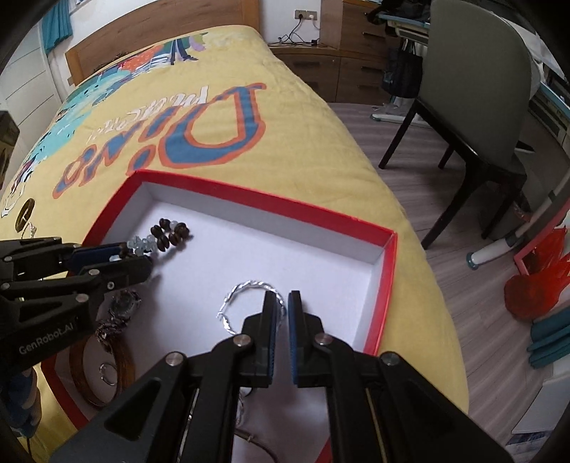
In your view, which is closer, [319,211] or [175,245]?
[319,211]

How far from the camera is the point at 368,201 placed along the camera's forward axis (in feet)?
0.62

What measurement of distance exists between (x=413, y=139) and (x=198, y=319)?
1.47 m

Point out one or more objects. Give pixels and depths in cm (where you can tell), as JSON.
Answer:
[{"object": "brown bangle", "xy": [82, 374]}, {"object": "grey chair", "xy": [470, 82]}, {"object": "dark bangle", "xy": [25, 214]}, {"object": "twisted silver hoop", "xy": [246, 297]}, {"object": "watch", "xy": [119, 310], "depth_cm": 11.9}]

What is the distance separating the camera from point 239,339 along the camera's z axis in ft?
0.25

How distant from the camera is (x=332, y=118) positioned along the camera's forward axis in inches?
11.43

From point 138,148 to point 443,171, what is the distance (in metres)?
1.33

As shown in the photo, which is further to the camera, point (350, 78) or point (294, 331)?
point (350, 78)

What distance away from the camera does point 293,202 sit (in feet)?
0.40

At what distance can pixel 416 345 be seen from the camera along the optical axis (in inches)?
4.61

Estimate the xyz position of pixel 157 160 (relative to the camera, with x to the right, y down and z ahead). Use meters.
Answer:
(-0.139, -0.088, 0.205)

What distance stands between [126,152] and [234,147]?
15.7 centimetres

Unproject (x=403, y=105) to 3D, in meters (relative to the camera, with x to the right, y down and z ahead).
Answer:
(0.883, -0.971, 1.179)

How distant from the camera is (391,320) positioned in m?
0.13

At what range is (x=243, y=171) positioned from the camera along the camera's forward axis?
19.7 centimetres

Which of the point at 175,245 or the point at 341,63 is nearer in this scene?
the point at 175,245

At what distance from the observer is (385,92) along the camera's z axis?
3.994 ft

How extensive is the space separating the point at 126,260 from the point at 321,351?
0.13 metres
